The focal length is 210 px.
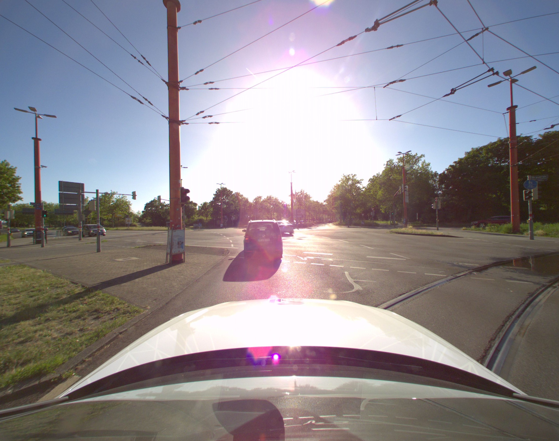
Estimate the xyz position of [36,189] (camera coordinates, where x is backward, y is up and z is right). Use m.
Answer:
(-20.05, 2.84, -23.66)

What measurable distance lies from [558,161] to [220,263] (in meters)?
47.0

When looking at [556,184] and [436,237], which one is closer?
[436,237]

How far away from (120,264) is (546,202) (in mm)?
49114

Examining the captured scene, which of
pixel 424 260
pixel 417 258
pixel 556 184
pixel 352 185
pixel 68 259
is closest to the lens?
pixel 424 260

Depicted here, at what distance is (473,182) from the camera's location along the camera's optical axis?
105ft

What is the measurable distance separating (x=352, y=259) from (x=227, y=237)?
1569 centimetres

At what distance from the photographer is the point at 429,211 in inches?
1799

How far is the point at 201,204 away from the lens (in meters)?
78.9

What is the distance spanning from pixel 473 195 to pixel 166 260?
1694 inches

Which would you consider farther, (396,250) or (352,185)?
(352,185)

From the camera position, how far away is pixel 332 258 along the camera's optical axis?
8400mm

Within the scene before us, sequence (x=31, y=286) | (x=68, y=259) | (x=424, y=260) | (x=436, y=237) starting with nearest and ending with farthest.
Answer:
(x=31, y=286)
(x=424, y=260)
(x=68, y=259)
(x=436, y=237)

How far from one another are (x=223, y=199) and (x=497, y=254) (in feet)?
236

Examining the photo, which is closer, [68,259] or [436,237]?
[68,259]

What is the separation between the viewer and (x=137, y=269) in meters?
6.64

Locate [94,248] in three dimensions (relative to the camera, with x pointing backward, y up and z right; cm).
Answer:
(-1340, -183, -1212)

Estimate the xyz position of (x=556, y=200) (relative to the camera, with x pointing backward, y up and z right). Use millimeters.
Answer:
(-29547, 2582, 38511)

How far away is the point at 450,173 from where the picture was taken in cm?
3573

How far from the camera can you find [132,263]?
7.87m

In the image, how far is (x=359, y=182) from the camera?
56266 mm

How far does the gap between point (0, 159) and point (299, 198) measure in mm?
56172

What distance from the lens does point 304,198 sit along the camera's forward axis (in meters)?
57.0
